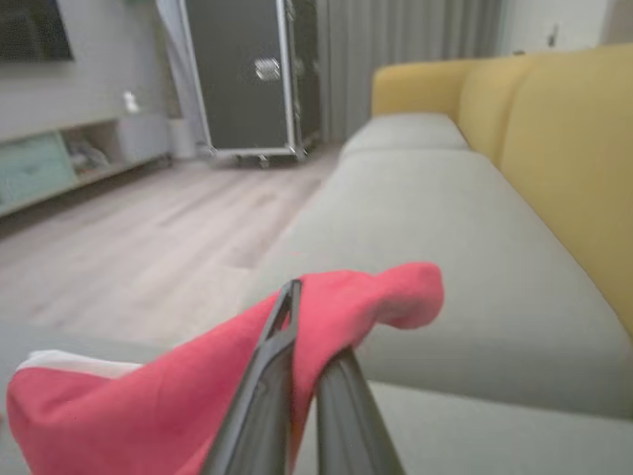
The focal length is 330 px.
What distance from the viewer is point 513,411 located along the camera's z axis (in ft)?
0.971

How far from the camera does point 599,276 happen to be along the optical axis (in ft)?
1.753

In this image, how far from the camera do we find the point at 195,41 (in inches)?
90.80

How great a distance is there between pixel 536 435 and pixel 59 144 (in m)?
2.468

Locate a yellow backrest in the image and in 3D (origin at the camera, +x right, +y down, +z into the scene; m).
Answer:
(603,165), at (0.502, -0.125, 0.586)

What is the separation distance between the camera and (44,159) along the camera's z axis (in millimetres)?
1799

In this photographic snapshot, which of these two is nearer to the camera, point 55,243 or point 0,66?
point 55,243

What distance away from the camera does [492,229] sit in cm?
63.4

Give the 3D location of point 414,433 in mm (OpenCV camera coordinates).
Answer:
(83, 165, 264)

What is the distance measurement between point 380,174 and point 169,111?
2759 millimetres

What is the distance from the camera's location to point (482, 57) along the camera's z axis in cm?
291.5

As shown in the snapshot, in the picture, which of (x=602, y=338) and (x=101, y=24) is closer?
(x=602, y=338)

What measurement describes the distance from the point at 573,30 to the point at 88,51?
2.982 m

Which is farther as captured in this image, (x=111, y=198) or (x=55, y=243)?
(x=111, y=198)

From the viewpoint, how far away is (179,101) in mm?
3106

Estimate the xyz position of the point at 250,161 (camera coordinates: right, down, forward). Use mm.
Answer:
(-582, -658, 2874)

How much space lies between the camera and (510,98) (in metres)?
1.238

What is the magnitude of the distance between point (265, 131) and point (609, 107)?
2.146m
